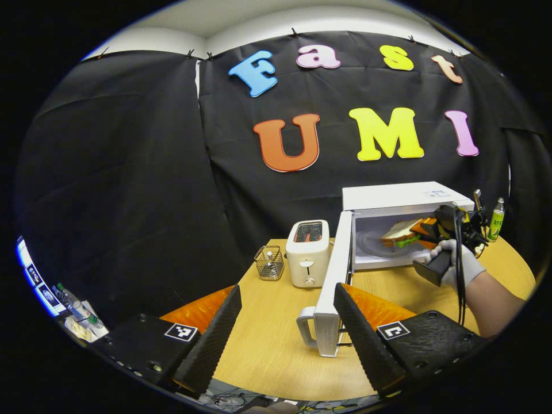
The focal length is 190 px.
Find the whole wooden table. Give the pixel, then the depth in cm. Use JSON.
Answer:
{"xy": [269, 344], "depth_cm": 31.2}

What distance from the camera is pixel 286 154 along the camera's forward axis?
0.817 m

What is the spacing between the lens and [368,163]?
755mm

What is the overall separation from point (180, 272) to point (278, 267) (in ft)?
1.617

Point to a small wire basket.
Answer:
(269, 262)

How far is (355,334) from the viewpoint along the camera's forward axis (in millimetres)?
79

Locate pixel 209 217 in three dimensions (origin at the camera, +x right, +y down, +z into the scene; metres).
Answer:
(-0.324, 0.054, 0.844)

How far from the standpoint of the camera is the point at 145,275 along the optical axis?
591 millimetres

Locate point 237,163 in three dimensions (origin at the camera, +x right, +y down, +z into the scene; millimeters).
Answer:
(-184, -237, 841)

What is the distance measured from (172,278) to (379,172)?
3.636ft

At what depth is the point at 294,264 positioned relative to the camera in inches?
18.55

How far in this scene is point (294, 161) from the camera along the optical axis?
819 mm

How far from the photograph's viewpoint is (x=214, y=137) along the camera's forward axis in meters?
0.814

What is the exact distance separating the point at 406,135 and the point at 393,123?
9.3 cm

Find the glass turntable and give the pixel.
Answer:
(376, 246)

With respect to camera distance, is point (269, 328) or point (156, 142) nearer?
point (269, 328)

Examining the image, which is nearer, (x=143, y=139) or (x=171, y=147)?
(x=143, y=139)

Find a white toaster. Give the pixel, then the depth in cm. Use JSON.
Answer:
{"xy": [307, 253], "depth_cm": 44.9}

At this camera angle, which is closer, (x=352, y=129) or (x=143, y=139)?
(x=143, y=139)

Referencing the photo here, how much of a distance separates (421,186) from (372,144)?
33.1 cm

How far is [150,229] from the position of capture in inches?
24.74
